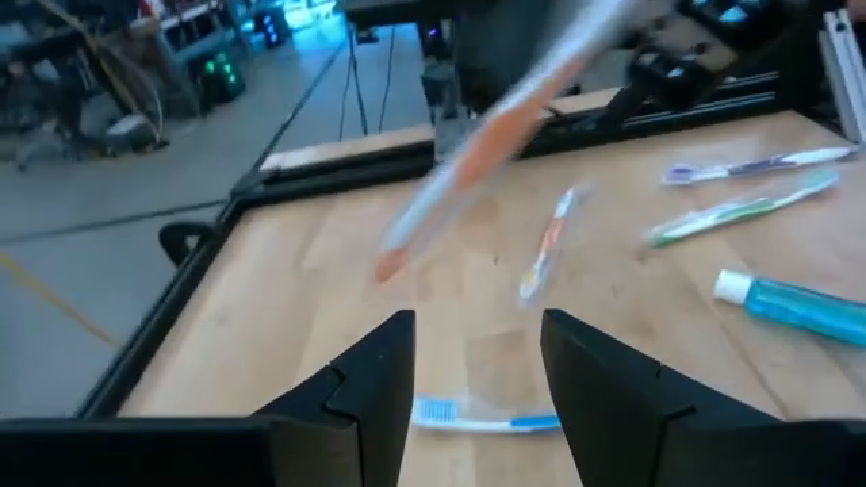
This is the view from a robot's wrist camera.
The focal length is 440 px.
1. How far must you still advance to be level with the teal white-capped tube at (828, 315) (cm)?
approximately 15.4 centimeters
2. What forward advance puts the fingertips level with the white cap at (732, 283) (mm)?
approximately 195 millimeters
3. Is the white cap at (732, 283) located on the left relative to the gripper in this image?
no
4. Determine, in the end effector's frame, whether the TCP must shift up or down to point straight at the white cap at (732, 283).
down
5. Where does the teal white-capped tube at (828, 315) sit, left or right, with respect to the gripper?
right
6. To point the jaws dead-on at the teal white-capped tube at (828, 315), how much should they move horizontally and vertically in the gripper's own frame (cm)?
24.5 centimeters right, 8.3 centimeters down
